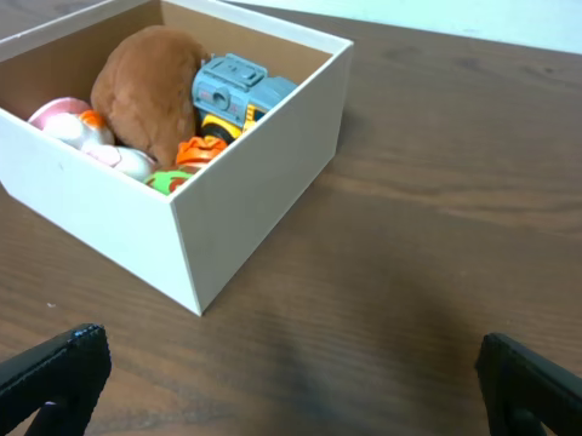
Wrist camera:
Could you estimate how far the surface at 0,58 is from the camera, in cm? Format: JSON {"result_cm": 24.7}
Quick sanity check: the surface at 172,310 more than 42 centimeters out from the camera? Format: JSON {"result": false}
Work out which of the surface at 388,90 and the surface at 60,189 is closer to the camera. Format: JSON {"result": "surface at 60,189"}
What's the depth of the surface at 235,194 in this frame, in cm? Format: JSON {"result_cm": 21.1}
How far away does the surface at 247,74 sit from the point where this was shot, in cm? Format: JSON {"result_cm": 28.5}
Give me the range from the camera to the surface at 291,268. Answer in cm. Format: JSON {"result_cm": 26.8}
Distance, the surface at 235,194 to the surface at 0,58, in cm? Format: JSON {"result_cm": 18.2}
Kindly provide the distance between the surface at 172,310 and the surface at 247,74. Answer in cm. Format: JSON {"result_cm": 17.3}
